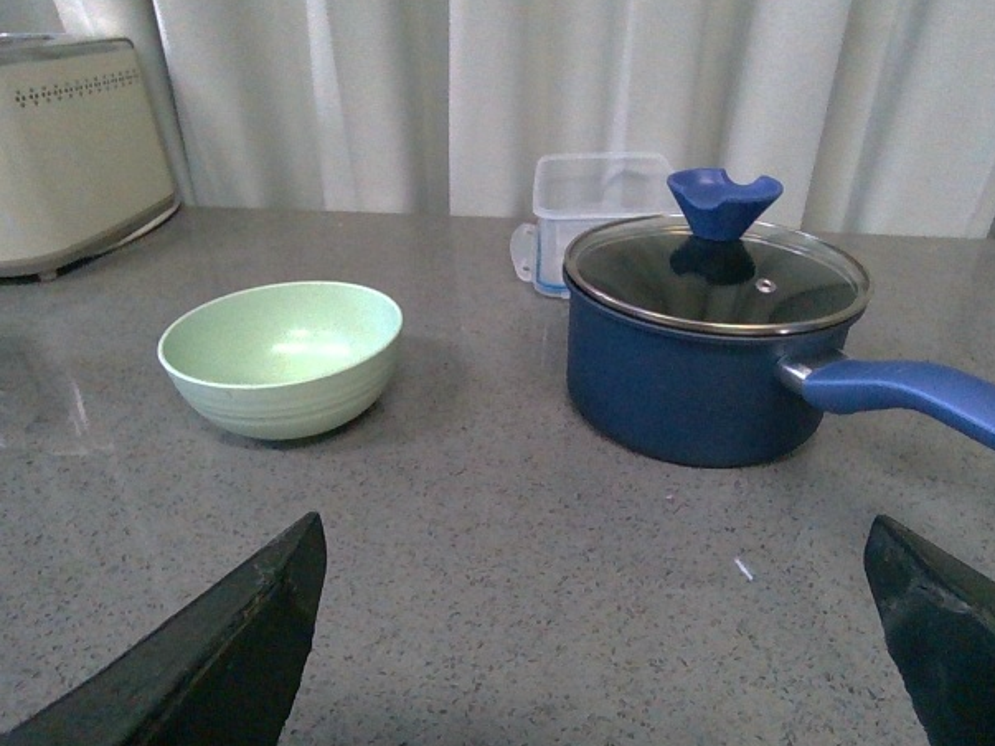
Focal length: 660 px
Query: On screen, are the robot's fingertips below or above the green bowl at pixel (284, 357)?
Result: below
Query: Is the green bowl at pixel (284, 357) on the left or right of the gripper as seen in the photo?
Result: left
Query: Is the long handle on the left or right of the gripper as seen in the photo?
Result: right
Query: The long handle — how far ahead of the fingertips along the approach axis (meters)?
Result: ~0.137 meters
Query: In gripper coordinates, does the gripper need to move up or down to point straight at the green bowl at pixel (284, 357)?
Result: down
